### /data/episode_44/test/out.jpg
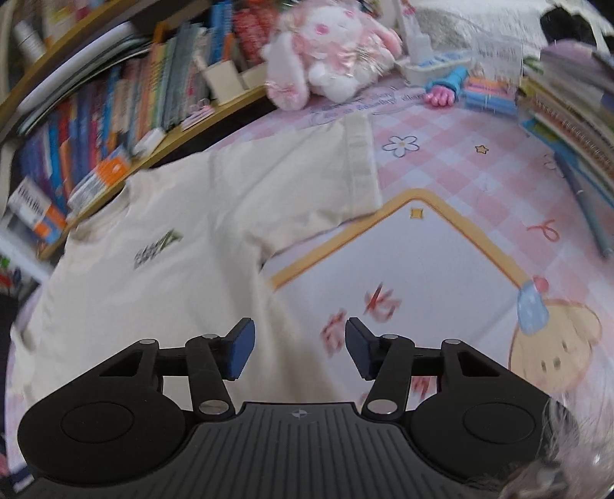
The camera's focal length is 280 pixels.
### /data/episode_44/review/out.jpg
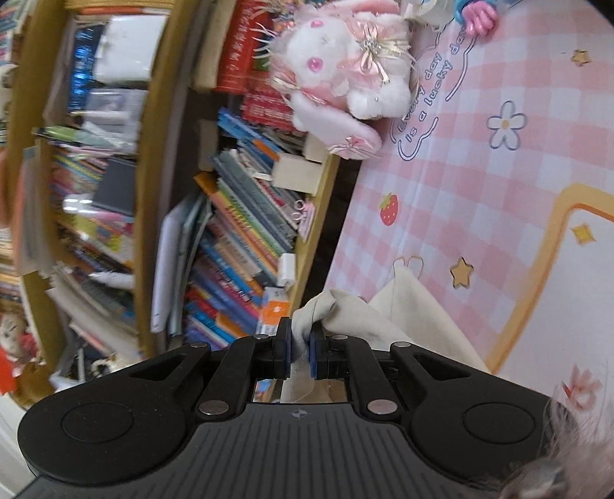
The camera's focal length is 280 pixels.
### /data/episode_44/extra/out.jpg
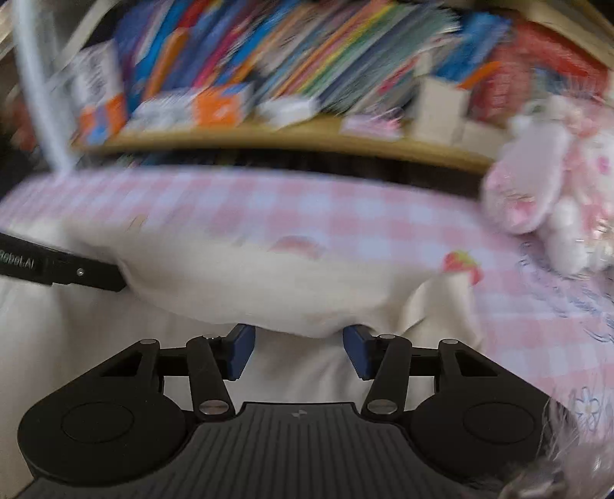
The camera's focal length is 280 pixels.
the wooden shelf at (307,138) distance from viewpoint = 30.9 cm.
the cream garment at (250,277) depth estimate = 16.2 cm.
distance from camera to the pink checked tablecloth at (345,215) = 26.3 cm.
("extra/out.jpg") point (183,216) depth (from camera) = 27.9 cm.
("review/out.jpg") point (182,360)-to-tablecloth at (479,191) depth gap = 11.5 cm.
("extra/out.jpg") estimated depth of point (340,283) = 15.8 cm.
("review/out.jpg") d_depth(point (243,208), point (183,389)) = 44.0 cm.
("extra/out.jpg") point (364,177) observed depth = 31.2 cm.
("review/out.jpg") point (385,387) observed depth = 6.4 cm.
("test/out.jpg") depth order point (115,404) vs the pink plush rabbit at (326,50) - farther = The pink plush rabbit at (326,50).
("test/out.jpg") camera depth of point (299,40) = 33.2 cm.
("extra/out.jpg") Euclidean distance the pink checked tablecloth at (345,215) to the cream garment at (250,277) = 13.4 cm.
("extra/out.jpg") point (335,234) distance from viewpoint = 24.4 cm.
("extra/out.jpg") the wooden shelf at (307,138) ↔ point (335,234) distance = 13.4 cm.
